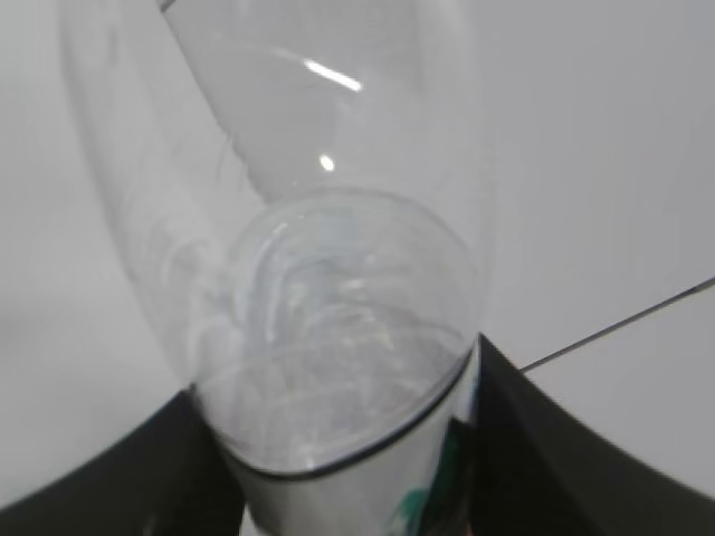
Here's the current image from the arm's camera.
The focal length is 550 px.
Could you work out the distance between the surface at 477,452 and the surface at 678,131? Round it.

Measured point to point, the surface at 477,452 and the surface at 678,131 are 29 centimetres apart.

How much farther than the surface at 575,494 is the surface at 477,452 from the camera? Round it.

The surface at 477,452 is more remote from the camera than the surface at 575,494 by 4 centimetres.

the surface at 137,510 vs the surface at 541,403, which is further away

Between the surface at 137,510 and the surface at 541,403, the one lying at greater depth is the surface at 541,403.

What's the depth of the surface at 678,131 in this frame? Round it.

From where the picture was taken, the surface at 678,131 is about 32 centimetres away.

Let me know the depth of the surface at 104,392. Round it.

From the viewpoint of this photo, the surface at 104,392 is 25 centimetres away.

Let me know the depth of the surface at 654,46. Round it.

The depth of the surface at 654,46 is 33 centimetres.

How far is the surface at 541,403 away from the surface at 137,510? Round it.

The Euclidean distance from the surface at 541,403 to the surface at 137,510 measures 6 centimetres.

